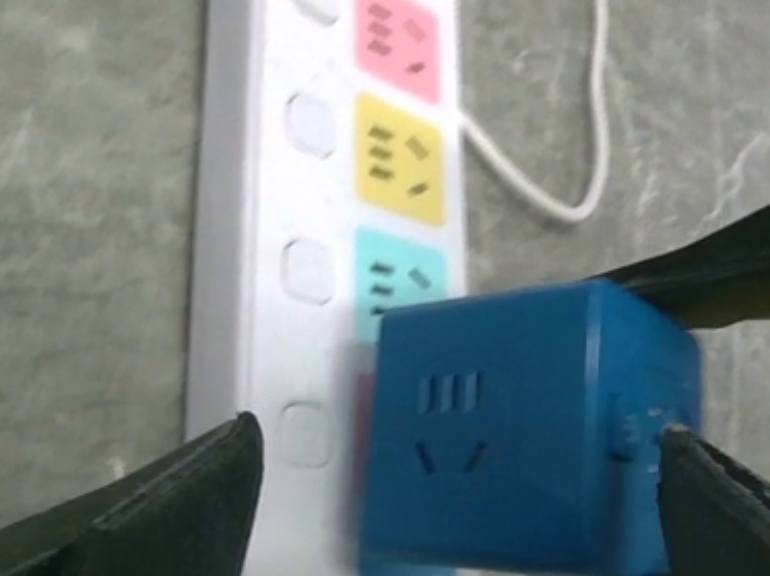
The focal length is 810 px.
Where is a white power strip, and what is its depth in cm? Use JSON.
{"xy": [331, 226], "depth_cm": 21.5}
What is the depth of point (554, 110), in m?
0.38
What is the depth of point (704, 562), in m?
0.12
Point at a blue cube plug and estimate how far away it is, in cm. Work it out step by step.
Location: (527, 403)
Edge pixels: (521, 570), (546, 288)
Apparent size = √((546 - 521)² + (570 - 288)²) = 283 px
Physical size ≈ 5.7 cm
Depth = focal length · physical size / apparent size = 810 · 5.7 / 283 = 16.3 cm
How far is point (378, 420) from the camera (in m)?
0.18
